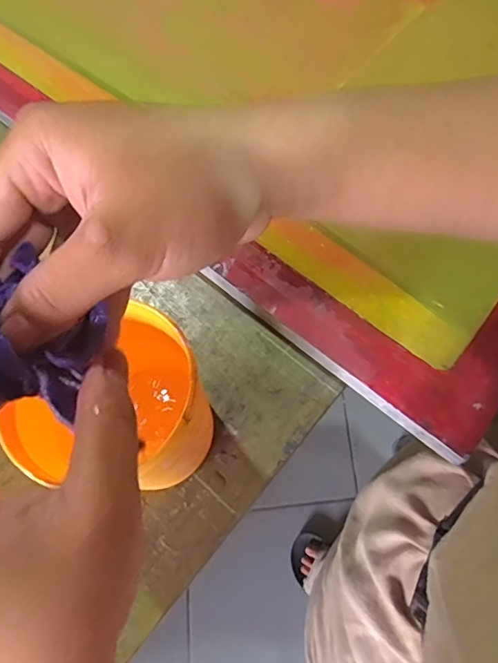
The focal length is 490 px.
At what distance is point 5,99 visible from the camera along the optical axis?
0.425 meters

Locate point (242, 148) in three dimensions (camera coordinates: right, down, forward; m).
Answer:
(-0.001, -0.057, 0.146)

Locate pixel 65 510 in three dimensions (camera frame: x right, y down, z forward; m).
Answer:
(-0.046, 0.045, 0.138)

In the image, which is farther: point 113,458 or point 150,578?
point 150,578

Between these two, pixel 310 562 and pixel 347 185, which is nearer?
pixel 347 185

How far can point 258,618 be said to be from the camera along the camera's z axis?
44.42 inches

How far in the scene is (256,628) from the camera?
1.123m

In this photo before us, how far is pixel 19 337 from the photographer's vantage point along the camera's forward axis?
159 mm

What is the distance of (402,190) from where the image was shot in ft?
0.597

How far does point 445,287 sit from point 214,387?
0.585 ft

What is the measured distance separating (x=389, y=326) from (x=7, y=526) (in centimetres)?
25.9

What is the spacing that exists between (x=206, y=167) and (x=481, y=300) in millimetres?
265

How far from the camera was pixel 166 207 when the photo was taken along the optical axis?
0.142 metres

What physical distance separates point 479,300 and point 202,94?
292 mm

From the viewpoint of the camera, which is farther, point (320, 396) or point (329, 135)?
point (320, 396)

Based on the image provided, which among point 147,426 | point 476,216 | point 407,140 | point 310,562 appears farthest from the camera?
point 310,562

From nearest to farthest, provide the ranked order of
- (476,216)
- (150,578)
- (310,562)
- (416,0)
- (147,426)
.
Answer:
(476,216) → (147,426) → (150,578) → (416,0) → (310,562)

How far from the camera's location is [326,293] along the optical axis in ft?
1.134

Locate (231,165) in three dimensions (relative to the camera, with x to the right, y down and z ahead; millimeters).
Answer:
(-4, -51, 146)

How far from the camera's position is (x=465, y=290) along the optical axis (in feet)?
1.109

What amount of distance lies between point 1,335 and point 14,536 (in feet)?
0.189

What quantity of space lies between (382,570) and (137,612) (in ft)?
0.513

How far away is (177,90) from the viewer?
16.86 inches
